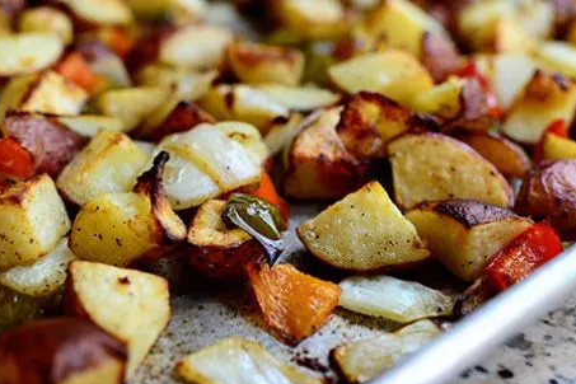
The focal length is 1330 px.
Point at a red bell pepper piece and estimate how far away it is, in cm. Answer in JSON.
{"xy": [523, 256], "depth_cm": 36.5}
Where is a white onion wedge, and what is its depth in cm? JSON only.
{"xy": [249, 377], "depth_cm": 32.6}
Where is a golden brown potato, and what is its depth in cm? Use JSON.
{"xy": [56, 374], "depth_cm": 29.6}
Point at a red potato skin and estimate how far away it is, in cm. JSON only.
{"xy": [572, 197], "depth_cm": 38.7}
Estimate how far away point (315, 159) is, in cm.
40.5
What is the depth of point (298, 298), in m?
0.355
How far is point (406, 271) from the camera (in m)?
0.375
